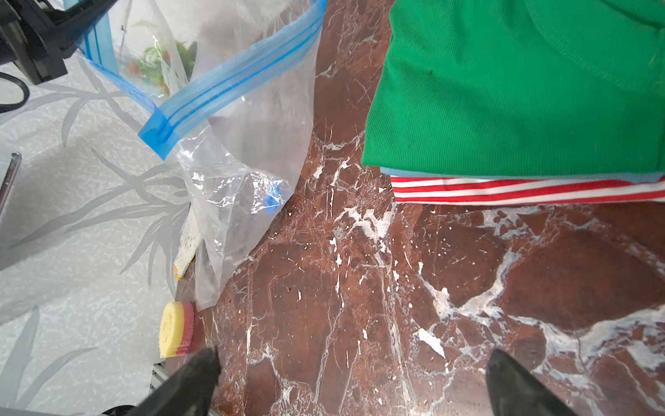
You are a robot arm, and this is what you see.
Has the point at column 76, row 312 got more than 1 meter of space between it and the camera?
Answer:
nope
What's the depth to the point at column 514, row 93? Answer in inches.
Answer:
around 6.8 inches
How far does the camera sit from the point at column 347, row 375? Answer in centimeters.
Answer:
around 30.2 centimeters
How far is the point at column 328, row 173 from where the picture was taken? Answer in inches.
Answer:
around 15.0 inches
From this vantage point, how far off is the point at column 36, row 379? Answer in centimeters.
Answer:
around 63.4 centimeters
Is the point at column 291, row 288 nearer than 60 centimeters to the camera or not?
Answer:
yep
